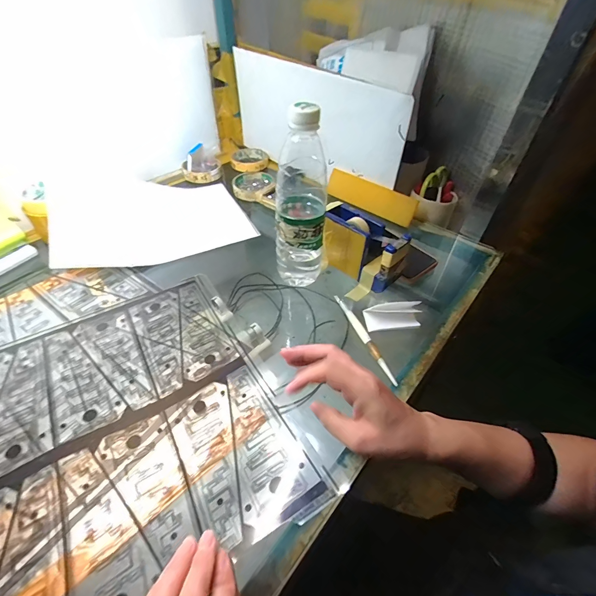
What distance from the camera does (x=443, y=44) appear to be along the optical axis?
21.92 inches

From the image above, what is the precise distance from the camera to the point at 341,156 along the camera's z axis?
63.5 centimetres

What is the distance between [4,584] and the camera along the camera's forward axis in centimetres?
24.0

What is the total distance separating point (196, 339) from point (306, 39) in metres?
0.757

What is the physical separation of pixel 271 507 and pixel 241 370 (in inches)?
5.78

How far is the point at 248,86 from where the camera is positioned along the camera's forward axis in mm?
705

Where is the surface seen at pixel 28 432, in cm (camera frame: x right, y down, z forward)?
(-26.5, 13.3, 31.7)

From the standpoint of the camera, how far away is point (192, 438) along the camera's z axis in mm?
313

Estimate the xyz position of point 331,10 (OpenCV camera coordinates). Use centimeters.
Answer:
(7.1, -61.5, 68.7)

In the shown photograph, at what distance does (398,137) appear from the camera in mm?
533

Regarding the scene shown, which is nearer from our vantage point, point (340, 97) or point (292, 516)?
point (292, 516)

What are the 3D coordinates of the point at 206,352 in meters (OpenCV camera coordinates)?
(-0.110, 0.065, 0.386)

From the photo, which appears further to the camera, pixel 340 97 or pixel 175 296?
pixel 340 97

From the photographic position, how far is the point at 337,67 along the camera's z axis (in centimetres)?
63.5

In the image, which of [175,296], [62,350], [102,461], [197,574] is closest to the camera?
[197,574]

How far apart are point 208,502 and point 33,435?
0.196 meters

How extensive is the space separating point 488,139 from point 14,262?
0.798 metres

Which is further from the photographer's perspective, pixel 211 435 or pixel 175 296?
pixel 175 296

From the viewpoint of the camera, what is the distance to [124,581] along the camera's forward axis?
0.232 meters

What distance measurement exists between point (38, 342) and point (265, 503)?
343mm

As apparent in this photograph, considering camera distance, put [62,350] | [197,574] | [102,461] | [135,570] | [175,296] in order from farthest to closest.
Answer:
[175,296], [62,350], [102,461], [135,570], [197,574]

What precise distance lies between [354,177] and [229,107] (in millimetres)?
372

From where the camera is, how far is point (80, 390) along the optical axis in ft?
1.145
